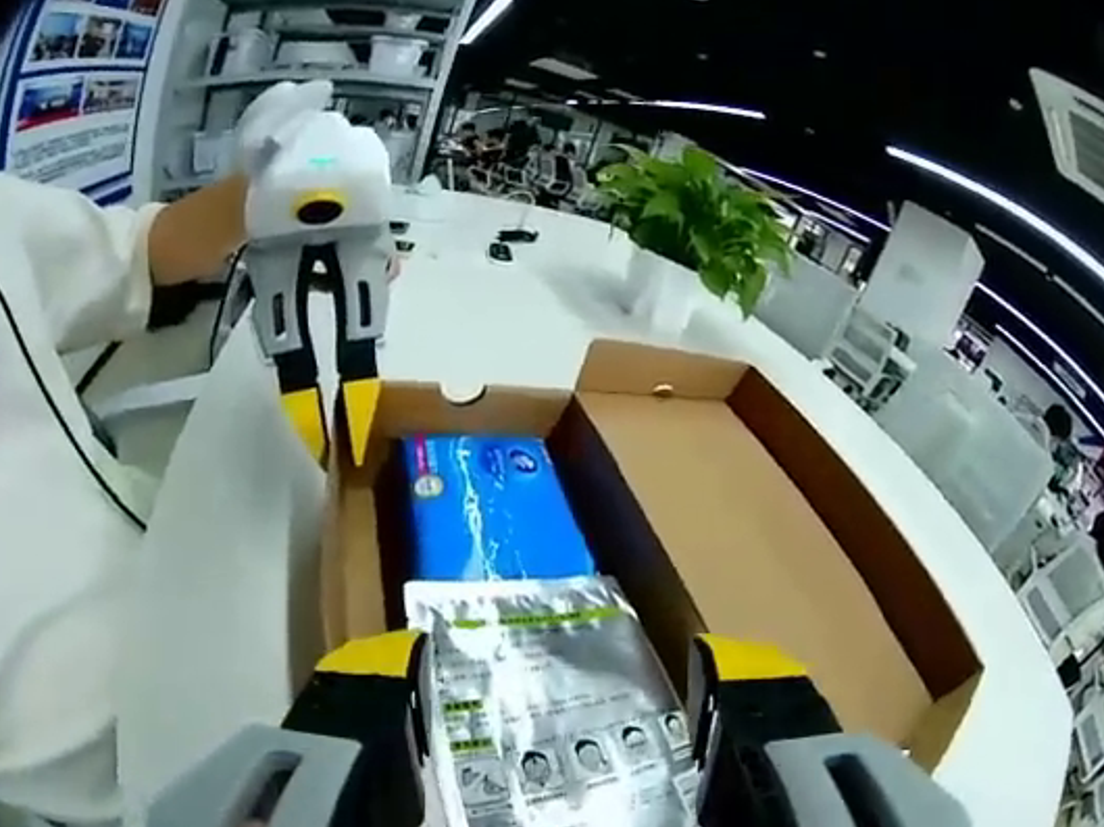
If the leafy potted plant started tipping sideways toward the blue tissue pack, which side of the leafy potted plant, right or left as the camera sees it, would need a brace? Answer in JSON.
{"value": "left"}

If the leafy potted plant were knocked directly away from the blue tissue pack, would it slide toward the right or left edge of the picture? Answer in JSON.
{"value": "right"}

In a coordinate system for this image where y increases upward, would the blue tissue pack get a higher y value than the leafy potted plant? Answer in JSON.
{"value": "no"}

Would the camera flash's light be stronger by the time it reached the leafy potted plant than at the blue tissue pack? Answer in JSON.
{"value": "no"}

